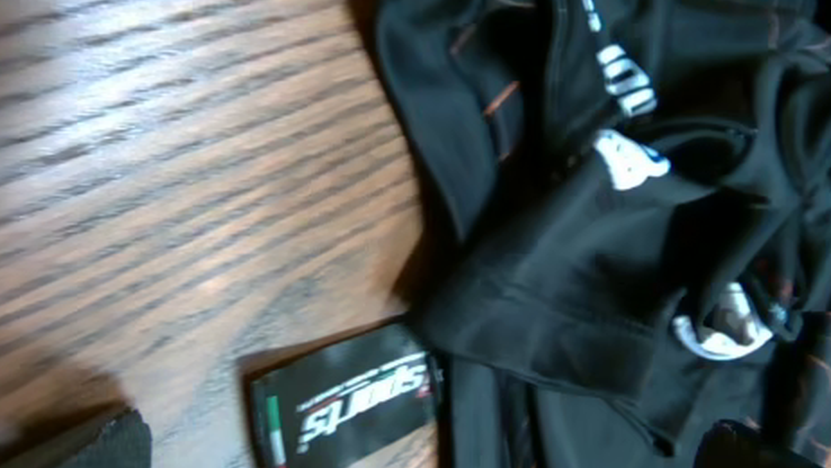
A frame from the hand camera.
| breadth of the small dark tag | 40 mm |
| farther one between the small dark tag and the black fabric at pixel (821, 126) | The black fabric |
